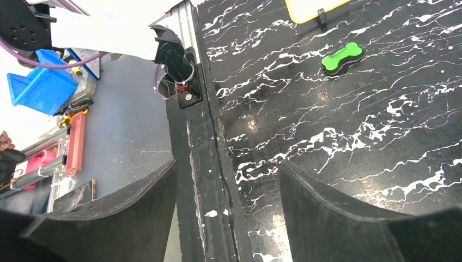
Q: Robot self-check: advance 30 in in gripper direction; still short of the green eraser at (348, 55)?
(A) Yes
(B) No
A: (B) No
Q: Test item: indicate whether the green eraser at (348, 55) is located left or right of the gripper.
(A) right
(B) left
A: (A) right
